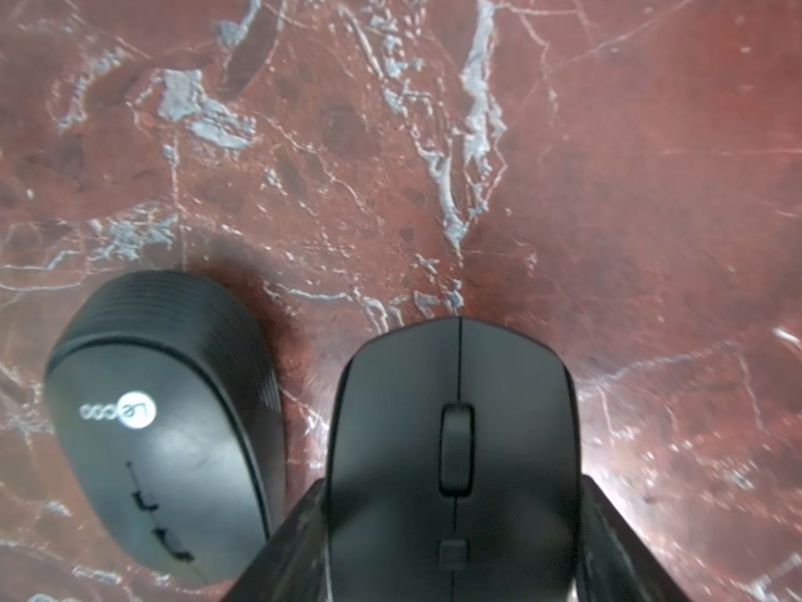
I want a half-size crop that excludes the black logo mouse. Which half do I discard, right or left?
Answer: left
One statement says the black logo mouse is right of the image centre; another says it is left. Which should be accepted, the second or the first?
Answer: the second
